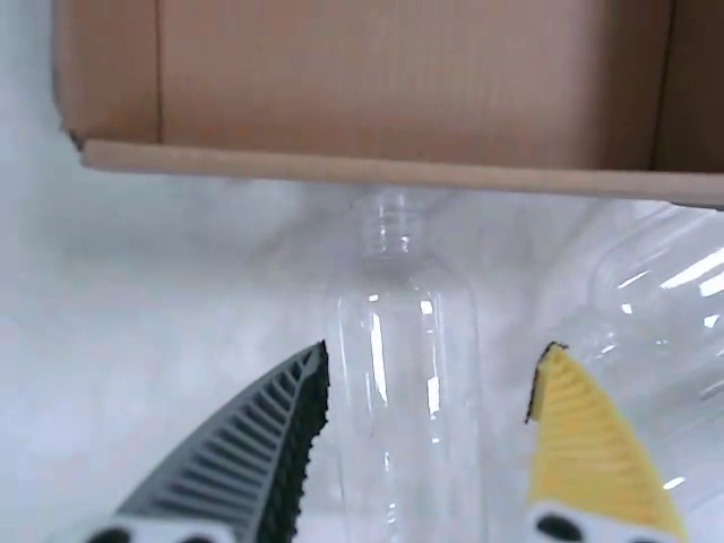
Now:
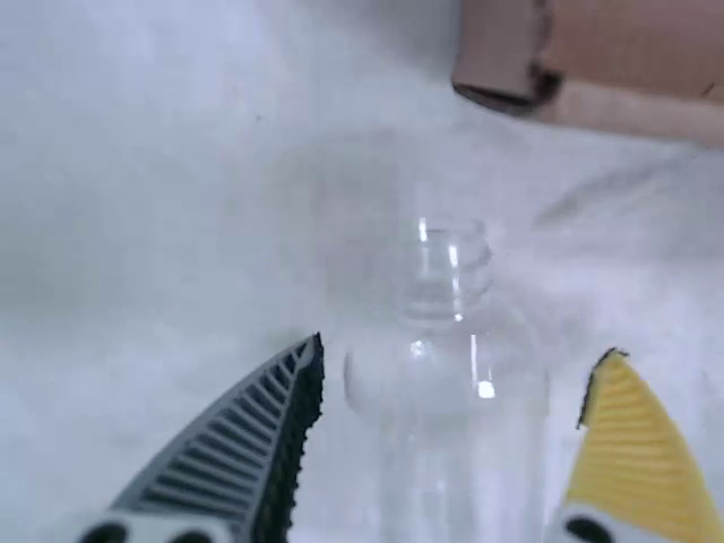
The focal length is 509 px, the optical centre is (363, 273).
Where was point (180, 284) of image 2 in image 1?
out of view
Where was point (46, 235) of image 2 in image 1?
out of view
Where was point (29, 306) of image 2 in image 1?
out of view
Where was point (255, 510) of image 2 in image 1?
on the gripper
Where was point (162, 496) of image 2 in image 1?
on the gripper
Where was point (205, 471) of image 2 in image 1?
on the gripper
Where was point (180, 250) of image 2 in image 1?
out of view
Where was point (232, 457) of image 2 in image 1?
on the gripper
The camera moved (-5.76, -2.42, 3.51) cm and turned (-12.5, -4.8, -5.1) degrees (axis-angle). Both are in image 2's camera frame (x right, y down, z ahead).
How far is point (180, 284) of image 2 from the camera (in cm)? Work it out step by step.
Match in image 1: out of view, so can't triangulate
Depth by eye ≈ 12.4 cm
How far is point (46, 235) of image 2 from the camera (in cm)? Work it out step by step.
Match in image 1: out of view, so can't triangulate
Depth by eye ≈ 11.9 cm
